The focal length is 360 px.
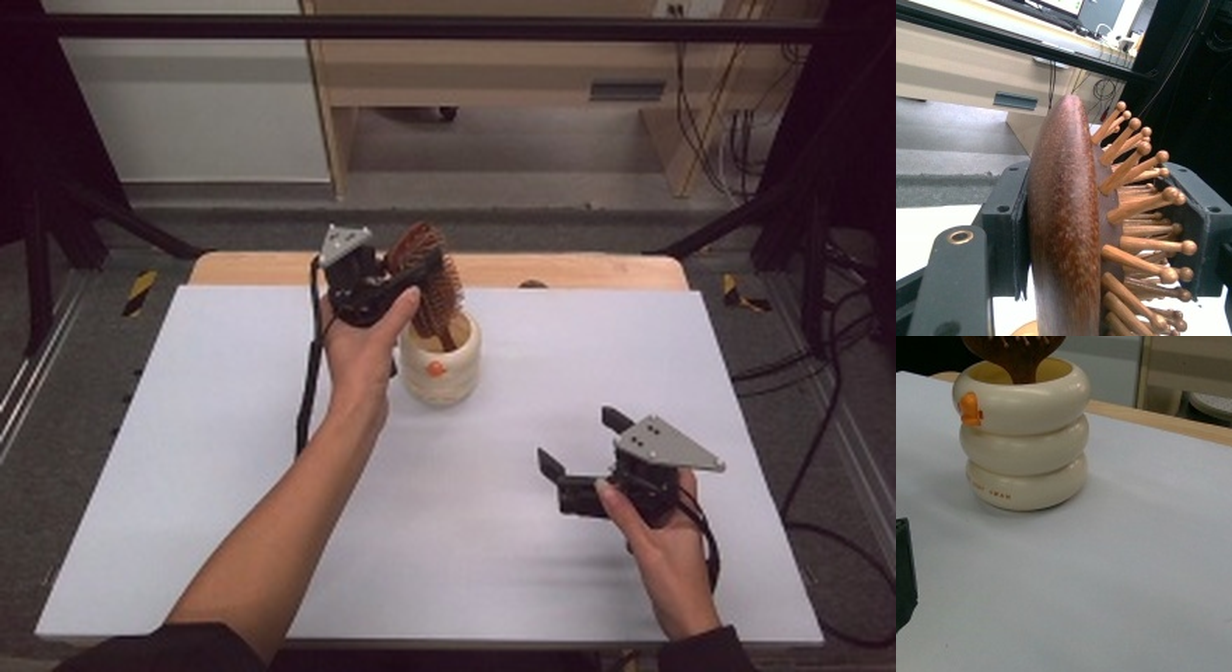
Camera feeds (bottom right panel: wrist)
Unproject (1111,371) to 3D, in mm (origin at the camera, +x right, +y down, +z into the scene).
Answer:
(195, -547, 1512)

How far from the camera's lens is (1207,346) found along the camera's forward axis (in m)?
1.300

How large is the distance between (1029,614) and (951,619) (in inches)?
1.78

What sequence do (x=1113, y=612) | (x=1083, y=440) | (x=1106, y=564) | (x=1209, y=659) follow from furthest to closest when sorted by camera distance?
(x=1083, y=440)
(x=1106, y=564)
(x=1113, y=612)
(x=1209, y=659)

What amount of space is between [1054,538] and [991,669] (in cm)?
10.6

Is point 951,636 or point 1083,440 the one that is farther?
point 1083,440

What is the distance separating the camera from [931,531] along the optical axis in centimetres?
27.0

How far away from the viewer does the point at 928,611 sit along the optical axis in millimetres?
209

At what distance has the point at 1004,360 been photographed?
244mm

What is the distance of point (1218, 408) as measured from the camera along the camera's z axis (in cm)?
183.4

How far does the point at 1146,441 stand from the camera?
15.40 inches

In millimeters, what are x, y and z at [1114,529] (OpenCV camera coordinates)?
(38, 19, 272)

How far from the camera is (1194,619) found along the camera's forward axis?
20.7cm

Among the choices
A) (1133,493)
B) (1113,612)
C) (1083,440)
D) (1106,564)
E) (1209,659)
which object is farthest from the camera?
(1133,493)

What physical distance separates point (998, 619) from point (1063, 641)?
0.040 m

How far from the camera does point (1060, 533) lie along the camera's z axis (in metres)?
0.268

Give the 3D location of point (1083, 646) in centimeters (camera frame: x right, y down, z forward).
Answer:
(1.0, 7.6, 19.2)

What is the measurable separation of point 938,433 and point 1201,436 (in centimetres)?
30.8

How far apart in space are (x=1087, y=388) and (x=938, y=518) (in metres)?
0.152

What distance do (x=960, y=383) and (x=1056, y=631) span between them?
0.591ft

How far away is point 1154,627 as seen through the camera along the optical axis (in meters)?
0.202

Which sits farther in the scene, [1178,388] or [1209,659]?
[1178,388]

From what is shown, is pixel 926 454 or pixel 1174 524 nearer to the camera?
pixel 1174 524
